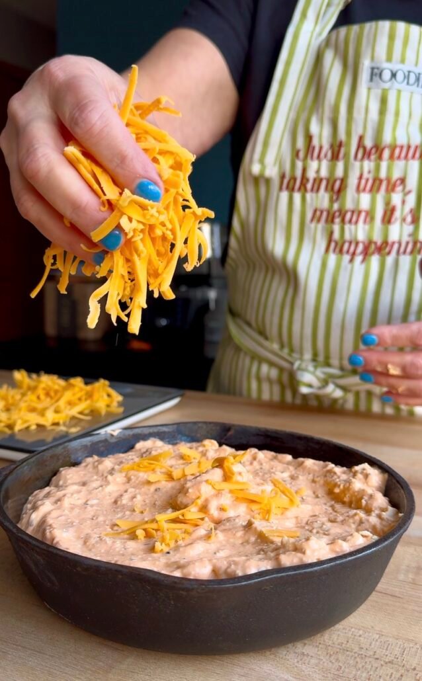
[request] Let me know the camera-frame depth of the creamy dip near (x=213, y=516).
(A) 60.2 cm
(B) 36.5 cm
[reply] A
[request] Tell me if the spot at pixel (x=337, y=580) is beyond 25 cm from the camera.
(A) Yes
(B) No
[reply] A
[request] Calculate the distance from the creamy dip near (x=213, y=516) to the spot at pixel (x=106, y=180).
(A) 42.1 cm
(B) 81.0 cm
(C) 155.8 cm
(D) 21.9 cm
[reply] D
